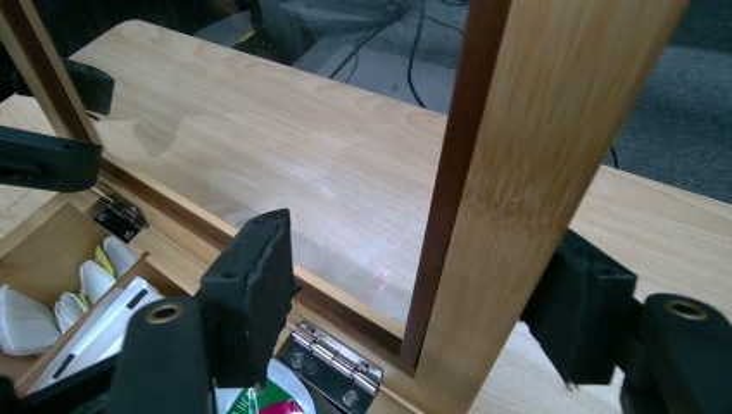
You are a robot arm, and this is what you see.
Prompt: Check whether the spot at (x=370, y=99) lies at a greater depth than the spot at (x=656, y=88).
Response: no

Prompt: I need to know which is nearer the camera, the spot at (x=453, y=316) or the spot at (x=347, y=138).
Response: the spot at (x=453, y=316)

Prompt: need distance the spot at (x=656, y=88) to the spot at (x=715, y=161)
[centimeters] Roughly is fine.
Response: 29 cm

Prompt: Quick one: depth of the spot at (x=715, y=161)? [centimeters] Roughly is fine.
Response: 98 cm

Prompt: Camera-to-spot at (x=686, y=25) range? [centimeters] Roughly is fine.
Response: 128 cm

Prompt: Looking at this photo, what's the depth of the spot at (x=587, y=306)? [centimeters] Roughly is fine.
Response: 7 cm

